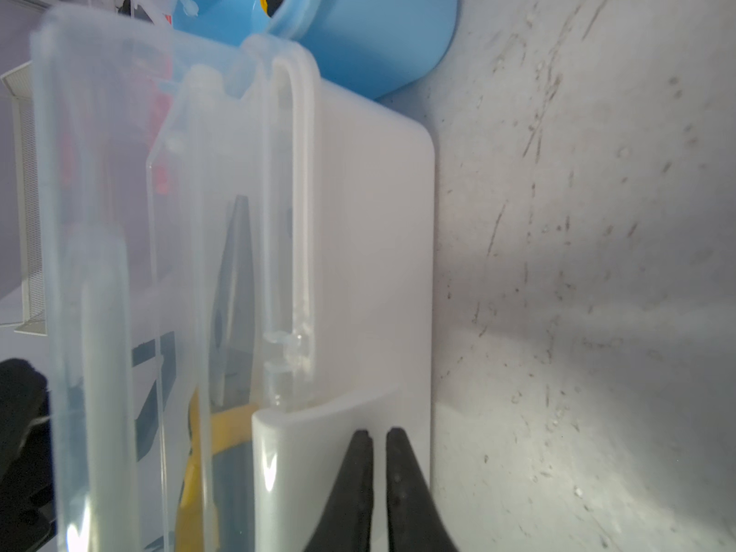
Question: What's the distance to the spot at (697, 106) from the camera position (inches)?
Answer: 3.1 in

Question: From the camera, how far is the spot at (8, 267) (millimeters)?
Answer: 464 mm

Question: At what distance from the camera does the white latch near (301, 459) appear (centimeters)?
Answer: 8.4 cm

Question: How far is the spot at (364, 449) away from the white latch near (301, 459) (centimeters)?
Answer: 1.7 cm

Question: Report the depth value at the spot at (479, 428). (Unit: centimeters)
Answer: 13.3 cm

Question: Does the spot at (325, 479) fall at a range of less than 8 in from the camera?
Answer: yes

